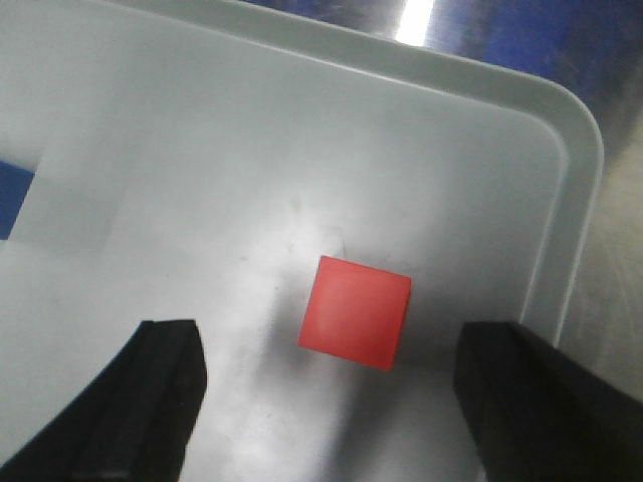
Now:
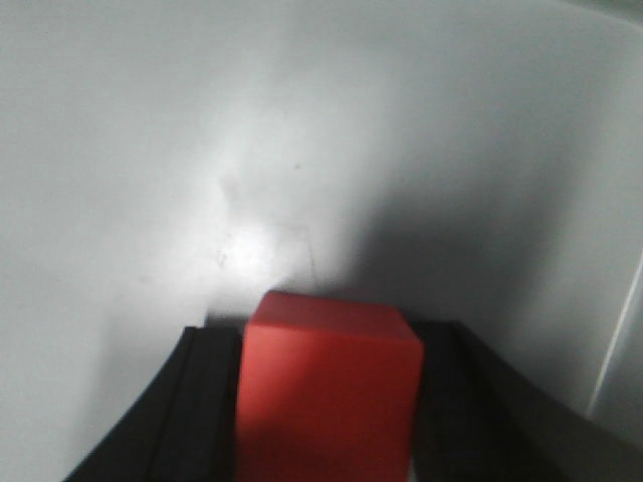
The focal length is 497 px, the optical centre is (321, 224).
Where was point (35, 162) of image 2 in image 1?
[183, 191]
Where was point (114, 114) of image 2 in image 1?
[232, 165]
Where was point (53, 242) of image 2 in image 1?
[191, 237]
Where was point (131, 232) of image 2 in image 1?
[238, 231]
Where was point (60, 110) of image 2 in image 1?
[200, 162]
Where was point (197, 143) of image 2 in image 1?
[279, 180]
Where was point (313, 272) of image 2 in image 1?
[344, 254]
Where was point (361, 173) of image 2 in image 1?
[372, 197]
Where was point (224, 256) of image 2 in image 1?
[292, 245]
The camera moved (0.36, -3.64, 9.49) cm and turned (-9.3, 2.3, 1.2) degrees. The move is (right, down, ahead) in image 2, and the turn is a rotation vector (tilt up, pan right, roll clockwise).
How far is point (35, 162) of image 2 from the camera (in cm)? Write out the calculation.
Same point in image 1: (183, 191)
Lens distortion: small
Corrected for the turn = (183, 191) rotated by (9.3, -2.3, -1.2) degrees = (156, 111)
Shift in x = 156 - 35 = 121 px
Pixels from centre = 156 - 321 = -165 px
Depth = (focal length · move right - pixels from centre · move ahead) / shift = (497 · 0.36 - (-165) · 9.49) / 121 = (178.92 - (-1565.85)) / 121 = 1744.77 / 121 = 14.4 cm
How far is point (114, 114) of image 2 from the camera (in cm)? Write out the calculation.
Same point in image 1: (232, 165)
Lens distortion: small
Corrected for the turn = (232, 165) rotated by (9.3, -2.3, -1.2) degrees = (206, 82)
Shift in x = 206 - 114 = 92 px
Pixels from centre = 206 - 321 = -115 px
Depth = (focal length · move right - pixels from centre · move ahead) / shift = (497 · 0.36 - (-115) · 9.49) / 92 = (178.92 - (-1091.35)) / 92 = 1270.27 / 92 = 13.8 cm
